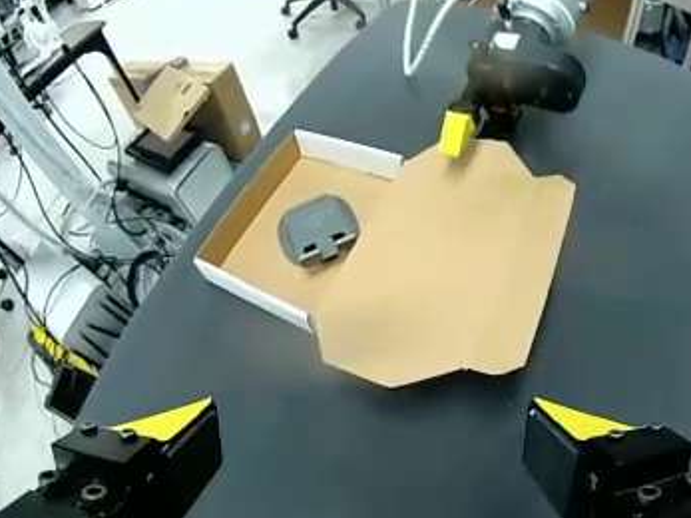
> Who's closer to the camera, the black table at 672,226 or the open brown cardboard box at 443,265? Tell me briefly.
Looks like the open brown cardboard box.
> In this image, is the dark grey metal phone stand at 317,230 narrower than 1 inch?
No
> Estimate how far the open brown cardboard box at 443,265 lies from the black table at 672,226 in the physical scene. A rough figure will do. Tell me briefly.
approx 12 inches
